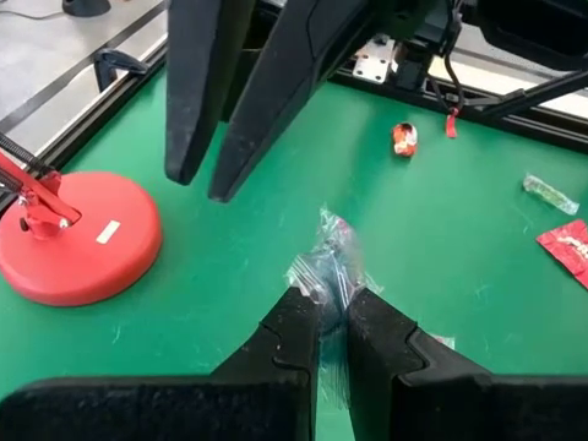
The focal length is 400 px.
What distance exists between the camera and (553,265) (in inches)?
17.84

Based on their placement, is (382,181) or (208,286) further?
(382,181)

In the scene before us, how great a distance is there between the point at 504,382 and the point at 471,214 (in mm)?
494

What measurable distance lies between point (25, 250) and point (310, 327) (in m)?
0.37

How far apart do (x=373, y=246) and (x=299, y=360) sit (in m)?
0.39

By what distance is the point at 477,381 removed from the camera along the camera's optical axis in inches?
1.52

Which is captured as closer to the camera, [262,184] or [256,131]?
[256,131]

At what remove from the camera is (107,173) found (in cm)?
41.6

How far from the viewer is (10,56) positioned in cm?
192.4

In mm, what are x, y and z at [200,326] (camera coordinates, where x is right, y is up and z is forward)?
(-85, -96, 356)

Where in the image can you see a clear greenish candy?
(327,265)

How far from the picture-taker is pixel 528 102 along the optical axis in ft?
2.02

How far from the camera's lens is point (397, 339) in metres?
0.07

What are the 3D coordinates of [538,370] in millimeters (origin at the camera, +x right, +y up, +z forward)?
(230, -141, 370)

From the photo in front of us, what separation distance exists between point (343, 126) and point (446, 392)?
545 mm

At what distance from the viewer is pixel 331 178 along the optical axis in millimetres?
497

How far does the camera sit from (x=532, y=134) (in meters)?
0.61

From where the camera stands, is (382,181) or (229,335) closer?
(229,335)
